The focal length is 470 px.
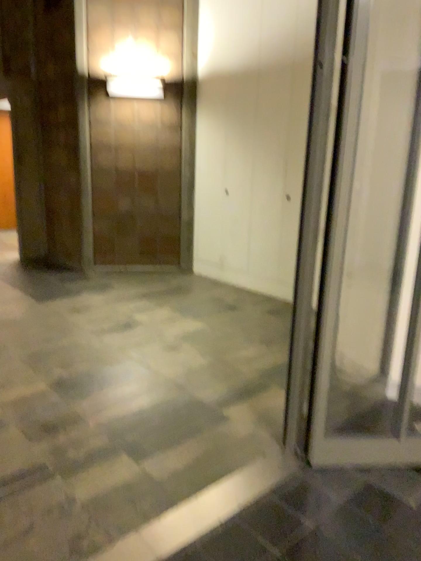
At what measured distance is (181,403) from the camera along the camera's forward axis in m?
2.62

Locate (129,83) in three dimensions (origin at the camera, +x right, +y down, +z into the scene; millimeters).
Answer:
(-829, -1975, 4820)

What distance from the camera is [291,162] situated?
4352mm

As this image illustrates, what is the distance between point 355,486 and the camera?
6.54 ft

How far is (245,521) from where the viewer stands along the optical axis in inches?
69.4

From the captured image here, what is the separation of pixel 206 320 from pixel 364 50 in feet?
7.65

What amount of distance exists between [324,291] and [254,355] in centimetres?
146

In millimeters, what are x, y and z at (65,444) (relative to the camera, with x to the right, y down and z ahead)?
(-679, 805, 2201)

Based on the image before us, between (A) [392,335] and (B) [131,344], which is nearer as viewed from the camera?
(A) [392,335]

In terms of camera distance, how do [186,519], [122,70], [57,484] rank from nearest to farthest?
[186,519] < [57,484] < [122,70]

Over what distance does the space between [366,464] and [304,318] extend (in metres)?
0.76

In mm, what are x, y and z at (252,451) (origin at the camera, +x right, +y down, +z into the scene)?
(201, 837, 2203)

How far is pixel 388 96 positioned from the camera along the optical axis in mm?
2543

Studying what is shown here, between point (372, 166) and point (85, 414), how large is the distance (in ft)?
6.73

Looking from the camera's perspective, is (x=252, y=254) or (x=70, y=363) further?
(x=252, y=254)

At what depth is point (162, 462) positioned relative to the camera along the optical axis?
2.10 m

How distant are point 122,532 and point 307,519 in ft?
2.28

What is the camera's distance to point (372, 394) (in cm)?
263

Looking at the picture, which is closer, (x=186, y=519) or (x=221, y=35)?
(x=186, y=519)

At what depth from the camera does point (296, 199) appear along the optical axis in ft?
14.3

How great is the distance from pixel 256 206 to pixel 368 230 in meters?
2.12

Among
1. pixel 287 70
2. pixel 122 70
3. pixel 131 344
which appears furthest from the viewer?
pixel 122 70

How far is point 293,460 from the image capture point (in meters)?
2.15
